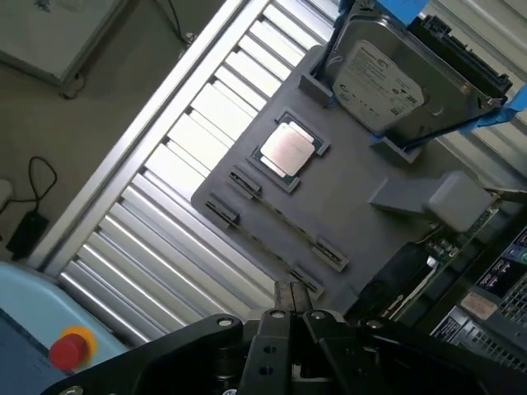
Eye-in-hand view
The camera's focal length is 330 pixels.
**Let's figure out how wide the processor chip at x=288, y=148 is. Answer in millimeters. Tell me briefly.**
Close to 43 mm.

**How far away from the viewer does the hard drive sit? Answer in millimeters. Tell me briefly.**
Maybe 206 mm.

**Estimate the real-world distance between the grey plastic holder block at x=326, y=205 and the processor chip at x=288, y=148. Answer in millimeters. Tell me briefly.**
I get 69 mm.

